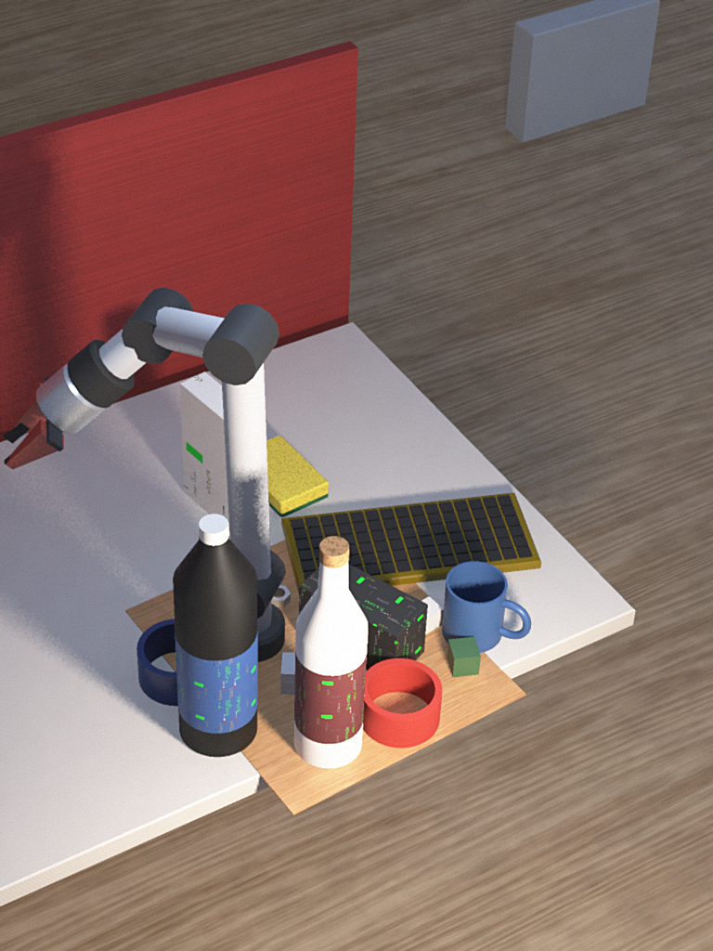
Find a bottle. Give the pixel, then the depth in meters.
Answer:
(330,666), 2.045 meters

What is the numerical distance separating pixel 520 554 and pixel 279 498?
30.9 centimetres

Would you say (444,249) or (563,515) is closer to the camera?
(563,515)

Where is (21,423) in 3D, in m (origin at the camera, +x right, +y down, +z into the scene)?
(-0.384, -0.059, 2.240)

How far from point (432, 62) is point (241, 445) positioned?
107.46 inches

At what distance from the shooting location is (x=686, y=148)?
4363 mm

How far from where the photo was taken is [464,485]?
2.515m

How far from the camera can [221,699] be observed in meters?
2.098

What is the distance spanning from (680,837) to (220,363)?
50.67 inches

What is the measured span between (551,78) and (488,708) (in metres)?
2.364

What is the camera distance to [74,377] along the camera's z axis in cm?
215.8

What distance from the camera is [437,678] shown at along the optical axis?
7.197 feet

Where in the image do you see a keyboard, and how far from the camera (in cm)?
(418, 539), 241.4 cm

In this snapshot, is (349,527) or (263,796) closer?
(349,527)

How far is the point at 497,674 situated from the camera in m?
2.266

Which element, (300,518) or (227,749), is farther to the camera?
(300,518)

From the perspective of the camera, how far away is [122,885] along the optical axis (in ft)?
9.231

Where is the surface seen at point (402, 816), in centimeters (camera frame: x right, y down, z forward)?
(6.9, 51.1, 292.3)

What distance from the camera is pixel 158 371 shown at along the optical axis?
2667mm
